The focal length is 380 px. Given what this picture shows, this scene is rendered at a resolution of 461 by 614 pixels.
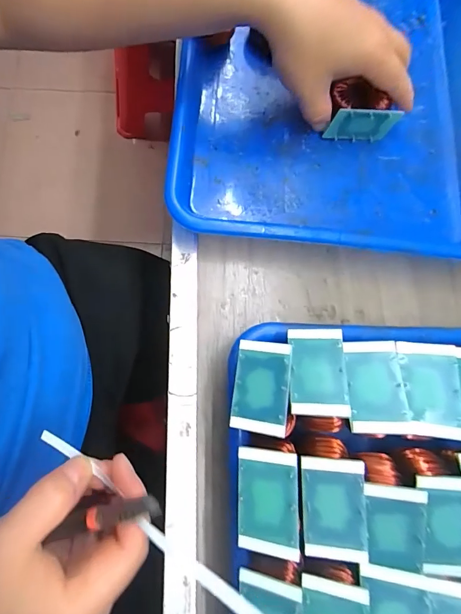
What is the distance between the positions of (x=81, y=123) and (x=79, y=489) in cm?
117.5

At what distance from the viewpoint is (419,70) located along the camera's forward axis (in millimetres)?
362

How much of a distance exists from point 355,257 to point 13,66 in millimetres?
1325

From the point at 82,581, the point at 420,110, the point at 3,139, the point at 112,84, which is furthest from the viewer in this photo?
the point at 112,84

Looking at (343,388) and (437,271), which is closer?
(343,388)

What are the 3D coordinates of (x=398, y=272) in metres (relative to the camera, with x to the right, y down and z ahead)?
(0.119, -0.029, 0.316)

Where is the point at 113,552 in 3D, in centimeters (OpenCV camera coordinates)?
(-5.7, 11.1, 17.2)

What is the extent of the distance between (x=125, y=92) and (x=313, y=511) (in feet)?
3.85

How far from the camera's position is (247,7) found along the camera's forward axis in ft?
0.76

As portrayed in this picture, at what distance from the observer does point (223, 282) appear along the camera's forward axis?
0.948 ft

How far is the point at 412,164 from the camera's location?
33.5 cm

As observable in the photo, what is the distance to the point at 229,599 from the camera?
15.4cm

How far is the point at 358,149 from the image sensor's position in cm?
33.1

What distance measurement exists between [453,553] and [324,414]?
91mm

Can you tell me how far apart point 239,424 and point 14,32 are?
31.2 centimetres

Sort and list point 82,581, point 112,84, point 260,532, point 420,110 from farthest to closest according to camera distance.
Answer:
1. point 112,84
2. point 420,110
3. point 260,532
4. point 82,581

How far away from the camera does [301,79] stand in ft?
0.89

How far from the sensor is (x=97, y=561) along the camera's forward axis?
0.17m

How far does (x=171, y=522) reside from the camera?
24.7 cm

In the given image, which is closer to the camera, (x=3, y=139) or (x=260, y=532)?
(x=260, y=532)

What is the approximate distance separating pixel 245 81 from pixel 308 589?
0.36m

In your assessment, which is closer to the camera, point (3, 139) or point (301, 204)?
point (301, 204)

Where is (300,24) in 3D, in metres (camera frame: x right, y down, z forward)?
(0.040, -0.179, 0.237)
